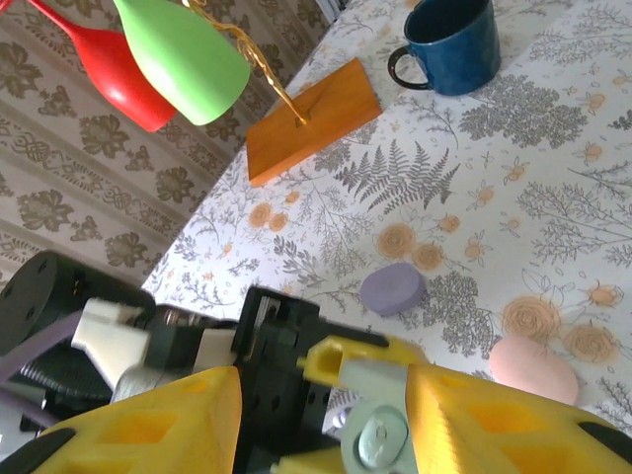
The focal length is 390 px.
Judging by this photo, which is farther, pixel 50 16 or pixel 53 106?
pixel 53 106

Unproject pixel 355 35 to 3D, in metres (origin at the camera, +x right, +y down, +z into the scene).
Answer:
(0.059, -0.330, 0.628)

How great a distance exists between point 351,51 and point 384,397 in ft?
1.97

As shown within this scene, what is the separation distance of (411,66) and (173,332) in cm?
49.9

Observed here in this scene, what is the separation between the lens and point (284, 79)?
0.75 meters

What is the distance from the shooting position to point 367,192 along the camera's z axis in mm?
458

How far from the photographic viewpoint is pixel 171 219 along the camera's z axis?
702 mm

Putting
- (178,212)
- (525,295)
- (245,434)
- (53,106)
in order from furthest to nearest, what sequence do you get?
(178,212)
(53,106)
(525,295)
(245,434)

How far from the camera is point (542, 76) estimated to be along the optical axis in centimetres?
40.2

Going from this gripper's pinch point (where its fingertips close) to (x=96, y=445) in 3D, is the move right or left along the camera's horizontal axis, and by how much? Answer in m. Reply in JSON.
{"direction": "left", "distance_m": 0.036}

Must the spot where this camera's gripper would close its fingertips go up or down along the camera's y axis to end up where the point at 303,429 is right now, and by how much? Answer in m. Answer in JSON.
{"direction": "down", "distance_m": 0.064}

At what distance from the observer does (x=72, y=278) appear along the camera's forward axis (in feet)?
0.60

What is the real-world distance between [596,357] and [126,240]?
663mm

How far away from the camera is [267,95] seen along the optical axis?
736 mm

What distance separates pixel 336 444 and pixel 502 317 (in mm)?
193

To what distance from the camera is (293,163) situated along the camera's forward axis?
0.55 m

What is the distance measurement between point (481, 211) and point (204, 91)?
0.28 metres

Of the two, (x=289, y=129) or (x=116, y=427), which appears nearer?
(x=116, y=427)

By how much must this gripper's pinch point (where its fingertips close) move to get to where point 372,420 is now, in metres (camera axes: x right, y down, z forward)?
(0.020, 0.035, 0.055)

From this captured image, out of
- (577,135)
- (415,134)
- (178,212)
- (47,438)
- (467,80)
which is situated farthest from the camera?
(178,212)

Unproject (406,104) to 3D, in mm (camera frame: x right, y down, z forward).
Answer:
(112, -169, 490)

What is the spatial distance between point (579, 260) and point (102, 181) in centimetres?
63.6

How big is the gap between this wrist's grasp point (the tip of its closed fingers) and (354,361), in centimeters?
4.3

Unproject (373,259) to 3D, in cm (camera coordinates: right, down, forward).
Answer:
(5.8, 2.4, 41.1)

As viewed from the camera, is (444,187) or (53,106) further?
(53,106)

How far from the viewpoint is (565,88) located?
1.253 ft

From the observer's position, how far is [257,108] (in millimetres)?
734
